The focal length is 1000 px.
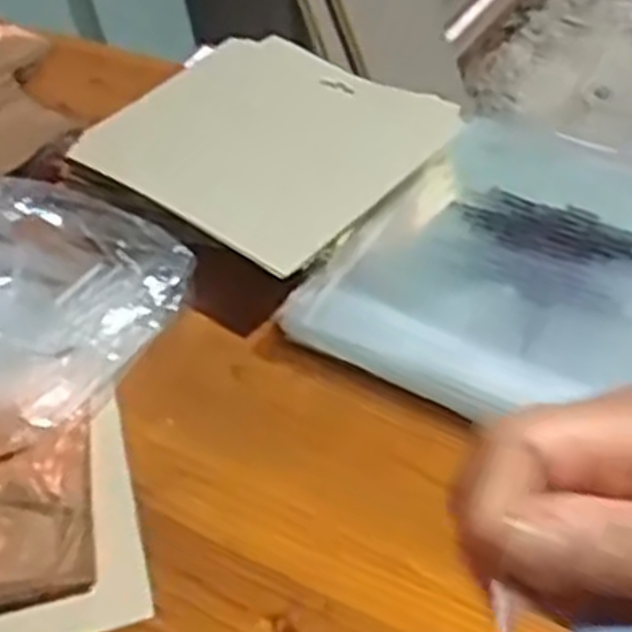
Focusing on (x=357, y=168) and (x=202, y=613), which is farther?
(x=357, y=168)

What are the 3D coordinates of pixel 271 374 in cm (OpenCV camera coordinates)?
(-2.4, 3.2, 55.0)

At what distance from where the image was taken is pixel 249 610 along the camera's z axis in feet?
1.488

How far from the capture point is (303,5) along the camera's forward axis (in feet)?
4.549

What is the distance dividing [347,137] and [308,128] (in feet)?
0.093

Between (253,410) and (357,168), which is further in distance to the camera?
(357,168)

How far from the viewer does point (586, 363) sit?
0.508 meters

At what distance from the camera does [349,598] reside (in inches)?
17.83

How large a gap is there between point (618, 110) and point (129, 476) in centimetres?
173.2

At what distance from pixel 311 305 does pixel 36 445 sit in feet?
0.528

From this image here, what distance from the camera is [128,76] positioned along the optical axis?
0.785 metres

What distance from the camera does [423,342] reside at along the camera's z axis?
52.3cm

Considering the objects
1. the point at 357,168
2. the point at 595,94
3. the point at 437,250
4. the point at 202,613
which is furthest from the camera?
the point at 595,94

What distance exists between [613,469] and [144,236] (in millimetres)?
393

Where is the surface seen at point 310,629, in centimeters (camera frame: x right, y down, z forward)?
(-0.2, 13.5, 44.1)

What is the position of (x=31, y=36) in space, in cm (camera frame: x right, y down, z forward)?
(-23.0, -22.6, 81.0)

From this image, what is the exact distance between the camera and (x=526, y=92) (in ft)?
6.944

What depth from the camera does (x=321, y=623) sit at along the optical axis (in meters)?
0.443

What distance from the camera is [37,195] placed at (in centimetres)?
58.8

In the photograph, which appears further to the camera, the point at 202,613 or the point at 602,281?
the point at 602,281

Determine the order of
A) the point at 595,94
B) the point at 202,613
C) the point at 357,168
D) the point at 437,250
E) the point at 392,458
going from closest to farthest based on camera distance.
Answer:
1. the point at 202,613
2. the point at 392,458
3. the point at 437,250
4. the point at 357,168
5. the point at 595,94

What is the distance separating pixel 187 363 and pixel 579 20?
1953 mm

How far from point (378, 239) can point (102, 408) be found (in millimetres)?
187
